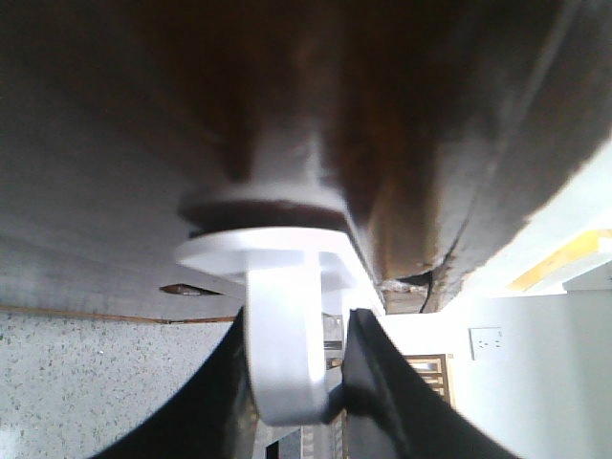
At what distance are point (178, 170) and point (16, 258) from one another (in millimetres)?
64

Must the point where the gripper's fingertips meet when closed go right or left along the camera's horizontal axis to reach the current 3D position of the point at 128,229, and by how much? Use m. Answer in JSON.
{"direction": "left", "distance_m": 0.033}

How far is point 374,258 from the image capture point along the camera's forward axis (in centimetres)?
11.8

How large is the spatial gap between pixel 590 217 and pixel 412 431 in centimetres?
7.1

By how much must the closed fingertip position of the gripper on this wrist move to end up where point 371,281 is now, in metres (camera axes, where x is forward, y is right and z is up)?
(0.031, 0.021, 0.011)

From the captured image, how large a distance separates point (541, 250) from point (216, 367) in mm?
100

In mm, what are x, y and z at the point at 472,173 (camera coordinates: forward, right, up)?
(72, 25, 6)

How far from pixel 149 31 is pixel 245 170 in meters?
0.027

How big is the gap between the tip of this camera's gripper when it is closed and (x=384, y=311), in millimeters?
157

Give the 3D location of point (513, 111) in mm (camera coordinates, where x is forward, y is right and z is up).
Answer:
(56, 24, 12)

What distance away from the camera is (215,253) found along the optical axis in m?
0.086

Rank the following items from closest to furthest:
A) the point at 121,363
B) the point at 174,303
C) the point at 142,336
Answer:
1. the point at 174,303
2. the point at 121,363
3. the point at 142,336

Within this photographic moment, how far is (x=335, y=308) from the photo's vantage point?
139 mm

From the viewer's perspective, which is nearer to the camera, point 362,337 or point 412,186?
point 412,186

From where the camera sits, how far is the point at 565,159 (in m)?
0.072

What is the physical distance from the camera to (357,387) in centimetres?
10.2

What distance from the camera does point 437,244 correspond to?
111 millimetres

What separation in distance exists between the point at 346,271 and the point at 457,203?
0.029 meters

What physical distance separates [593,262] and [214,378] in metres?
0.171

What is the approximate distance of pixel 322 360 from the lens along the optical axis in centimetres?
9.0

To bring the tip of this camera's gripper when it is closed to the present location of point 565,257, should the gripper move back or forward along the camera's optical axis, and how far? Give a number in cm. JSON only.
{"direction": "forward", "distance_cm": 7.1}

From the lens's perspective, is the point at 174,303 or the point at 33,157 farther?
the point at 174,303

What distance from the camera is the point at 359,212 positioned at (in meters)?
0.084

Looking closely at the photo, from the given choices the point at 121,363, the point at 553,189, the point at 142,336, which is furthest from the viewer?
the point at 142,336

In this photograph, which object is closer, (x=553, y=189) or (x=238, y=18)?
(x=238, y=18)

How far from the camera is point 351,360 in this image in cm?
10.8

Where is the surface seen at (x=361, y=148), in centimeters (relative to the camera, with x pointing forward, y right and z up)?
(6.1, 0.7, 0.8)
